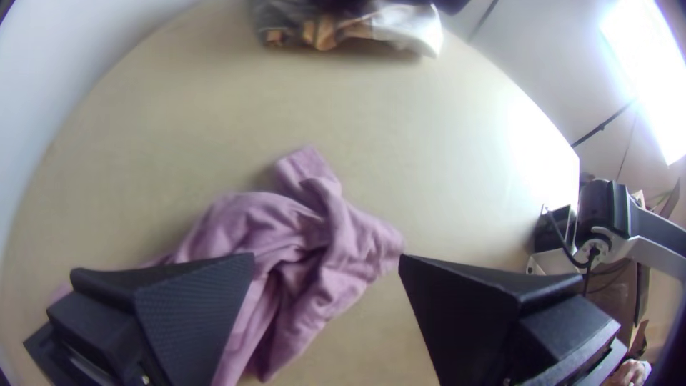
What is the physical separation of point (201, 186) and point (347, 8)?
25.1 centimetres

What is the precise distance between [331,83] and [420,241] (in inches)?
7.50

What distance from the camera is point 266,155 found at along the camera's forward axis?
222 mm

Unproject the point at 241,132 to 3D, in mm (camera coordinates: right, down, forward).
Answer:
(-83, -64, 228)

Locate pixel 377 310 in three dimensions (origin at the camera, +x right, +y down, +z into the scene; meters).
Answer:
(0.044, 0.095, 0.190)

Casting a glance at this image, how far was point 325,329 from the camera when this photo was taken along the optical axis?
181 millimetres

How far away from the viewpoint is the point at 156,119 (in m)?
0.23

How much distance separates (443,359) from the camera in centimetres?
6.6

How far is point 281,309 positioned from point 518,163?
33.0 cm

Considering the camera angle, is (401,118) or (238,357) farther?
(401,118)

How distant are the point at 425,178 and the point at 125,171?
0.32 meters

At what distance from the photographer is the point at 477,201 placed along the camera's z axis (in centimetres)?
23.0

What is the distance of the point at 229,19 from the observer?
0.29m

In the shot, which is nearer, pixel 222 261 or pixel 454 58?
pixel 222 261

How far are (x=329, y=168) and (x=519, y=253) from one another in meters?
0.24

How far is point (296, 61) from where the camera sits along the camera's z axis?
0.862 ft

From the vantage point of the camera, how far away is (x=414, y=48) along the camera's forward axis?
0.27 m

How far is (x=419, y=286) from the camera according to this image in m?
0.09

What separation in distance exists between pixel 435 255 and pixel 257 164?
18.4 centimetres

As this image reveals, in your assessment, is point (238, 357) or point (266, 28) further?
point (266, 28)

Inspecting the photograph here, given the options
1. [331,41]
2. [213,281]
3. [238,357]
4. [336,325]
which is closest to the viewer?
[213,281]

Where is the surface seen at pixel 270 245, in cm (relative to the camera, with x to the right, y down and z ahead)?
(-3.6, 3.1, 15.7)

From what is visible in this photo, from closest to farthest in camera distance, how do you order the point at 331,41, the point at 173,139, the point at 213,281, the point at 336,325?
the point at 213,281 < the point at 336,325 < the point at 173,139 < the point at 331,41
